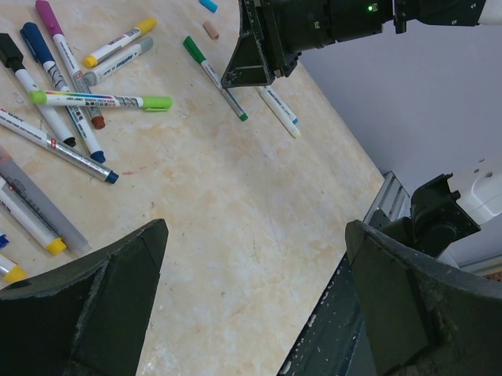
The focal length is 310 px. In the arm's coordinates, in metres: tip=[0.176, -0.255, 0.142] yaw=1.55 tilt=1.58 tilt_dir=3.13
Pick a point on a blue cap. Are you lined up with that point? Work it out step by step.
Blue cap: pixel (30, 31)
Spot straight below the gripper: (150, 304)
Gap right in the image ≈ -0.167 m
Gap up in the image ≈ 0.188 m
Image right, in the arm's axes = (cos(yaw), sin(yaw)) = (cos(1.55), sin(1.55)) = (0.021, 1.000)
Image up, in the arm's axes = (-sin(yaw), cos(yaw)) = (-1.000, 0.021)
Move = gap right * image right + gap up * image up = -0.167 * (0.021, 1.000) + 0.188 * (-1.000, 0.021) = (-0.192, -0.163) m
New position = tip + move = (0.176, -0.255) + (-0.192, -0.163) = (-0.016, -0.418) m
Length of the move = sqrt((-0.192)^2 + (-0.163)^2) = 0.252 m
Lined up (within 0.02 m)? 0.252 >= 0.02, so no
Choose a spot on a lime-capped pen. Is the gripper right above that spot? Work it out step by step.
Lime-capped pen: pixel (51, 98)
Spot straight below the gripper: (150, 304)
Gap right in the image ≈ -0.122 m
Gap up in the image ≈ 0.116 m
Image right, in the arm's axes = (cos(yaw), sin(yaw)) = (cos(1.55), sin(1.55)) = (0.021, 1.000)
Image up, in the arm's axes = (-sin(yaw), cos(yaw)) = (-1.000, 0.021)
Move = gap right * image right + gap up * image up = -0.122 * (0.021, 1.000) + 0.116 * (-1.000, 0.021) = (-0.119, -0.120) m
New position = tip + move = (0.176, -0.255) + (-0.119, -0.120) = (0.057, -0.375) m
Length of the move = sqrt((-0.119)^2 + (-0.120)^2) = 0.169 m
Lined up (within 0.02 m)? 0.169 >= 0.02, so no
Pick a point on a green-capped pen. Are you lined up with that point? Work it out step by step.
Green-capped pen: pixel (189, 43)
Spot straight below the gripper: (150, 304)
Gap right in the image ≈ -0.040 m (measured parallel to the ground, though from here the point appears right of the landing spot)
Gap up in the image ≈ 0.339 m
Image right, in the arm's axes = (cos(yaw), sin(yaw)) = (cos(1.55), sin(1.55)) = (0.021, 1.000)
Image up, in the arm's axes = (-sin(yaw), cos(yaw)) = (-1.000, 0.021)
Move = gap right * image right + gap up * image up = -0.040 * (0.021, 1.000) + 0.339 * (-1.000, 0.021) = (-0.340, -0.033) m
New position = tip + move = (0.176, -0.255) + (-0.340, -0.033) = (-0.164, -0.288) m
Length of the move = sqrt((-0.340)^2 + (-0.033)^2) = 0.342 m
Lined up (within 0.02 m)? 0.342 >= 0.02, so no
